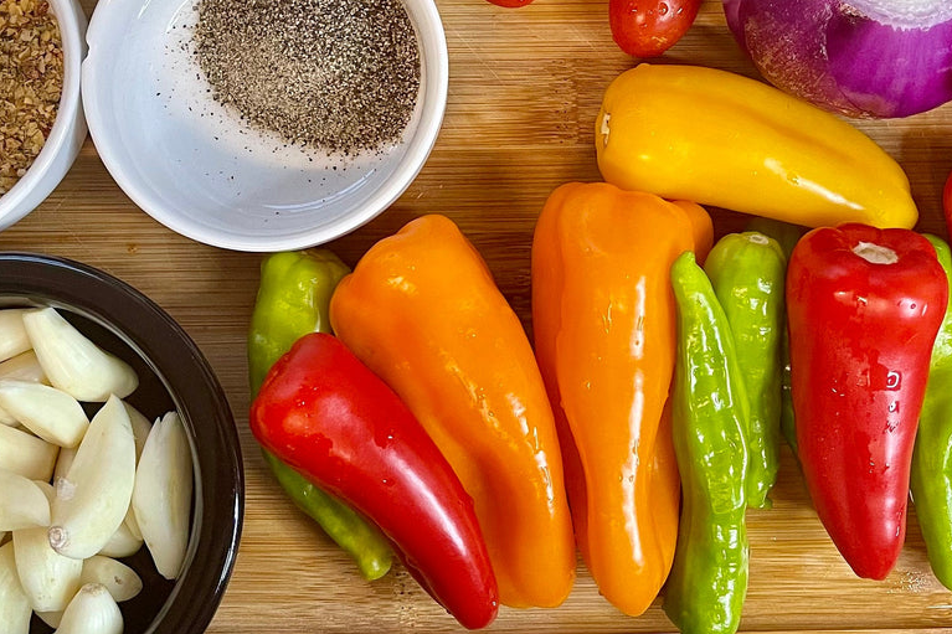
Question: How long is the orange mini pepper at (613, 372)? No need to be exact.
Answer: roughly 100 millimeters

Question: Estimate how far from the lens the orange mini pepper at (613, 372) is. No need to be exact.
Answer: roughly 366 millimeters

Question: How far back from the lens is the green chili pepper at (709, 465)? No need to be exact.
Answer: roughly 364 millimeters

